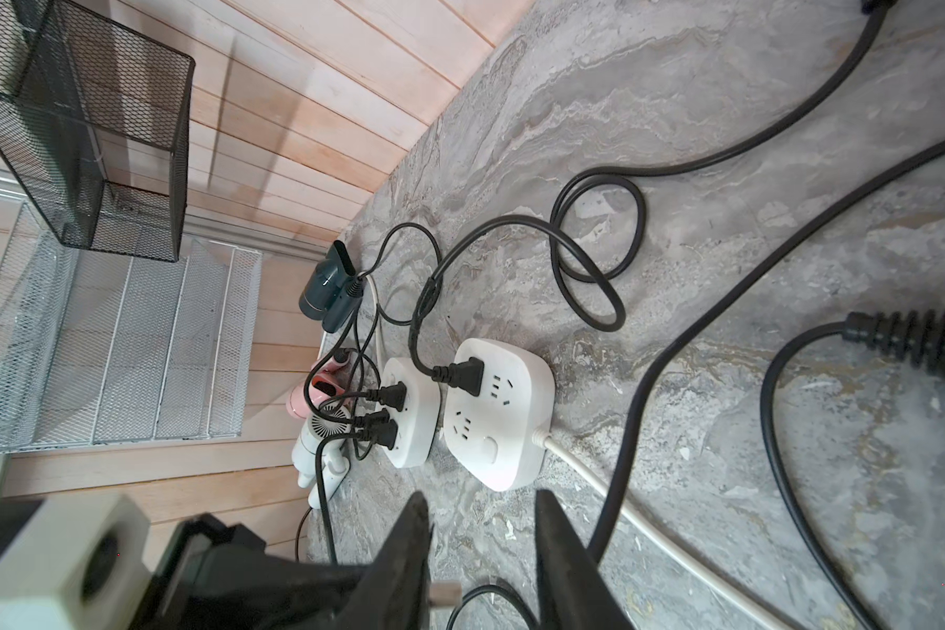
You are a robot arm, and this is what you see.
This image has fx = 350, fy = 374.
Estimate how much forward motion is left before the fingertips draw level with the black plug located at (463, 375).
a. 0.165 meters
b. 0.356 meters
a.
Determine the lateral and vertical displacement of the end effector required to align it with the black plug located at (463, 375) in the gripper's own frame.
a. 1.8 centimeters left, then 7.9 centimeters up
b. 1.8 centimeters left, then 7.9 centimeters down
b.
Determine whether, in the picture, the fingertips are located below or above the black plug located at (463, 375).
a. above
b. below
b.
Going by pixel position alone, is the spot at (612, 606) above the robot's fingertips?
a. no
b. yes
a.
